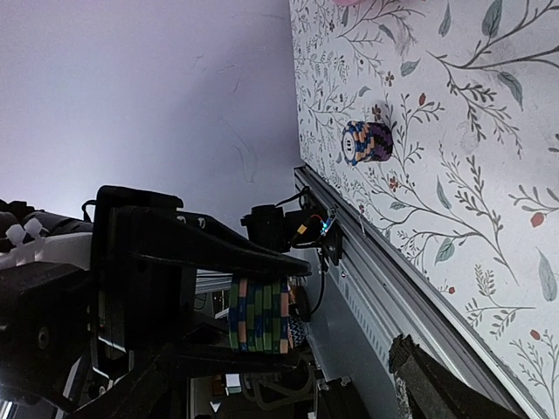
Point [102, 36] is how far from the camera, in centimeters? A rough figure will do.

Around 51 cm

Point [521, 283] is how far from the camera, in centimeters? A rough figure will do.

Around 13 cm

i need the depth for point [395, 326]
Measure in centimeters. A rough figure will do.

Around 31 cm

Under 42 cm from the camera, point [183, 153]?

No

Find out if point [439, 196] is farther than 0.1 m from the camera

Yes

